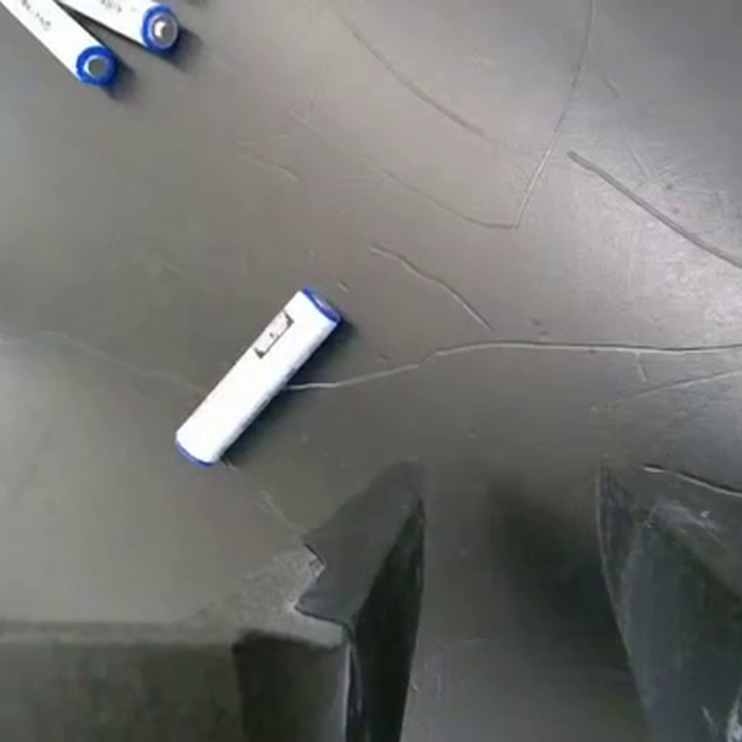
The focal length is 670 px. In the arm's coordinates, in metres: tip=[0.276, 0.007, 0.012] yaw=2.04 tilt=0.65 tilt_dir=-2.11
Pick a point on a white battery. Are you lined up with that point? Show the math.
White battery: pixel (299, 328)
Spot straight below the gripper: (531, 490)
Offset right in the picture ≈ -0.043 m
Offset up in the picture ≈ 0.032 m
Picture right, in the arm's axes = (cos(yaw), sin(yaw)) = (cos(2.04), sin(2.04)) = (-0.452, 0.892)
Picture up, in the arm's axes = (-sin(yaw), cos(yaw)) = (-0.892, -0.452)
Move = offset right * picture right + offset up * picture up = -0.043 * (-0.452, 0.892) + 0.032 * (-0.892, -0.452) = (-0.009, -0.053) m
Target = tip + move = (0.276, 0.007) + (-0.009, -0.053) = (0.267, -0.046) m
Length of the move = sqrt((-0.009)^2 + (-0.053)^2) = 0.054 m
Lined up (within 0.02 m)? 0.054 >= 0.02, so no
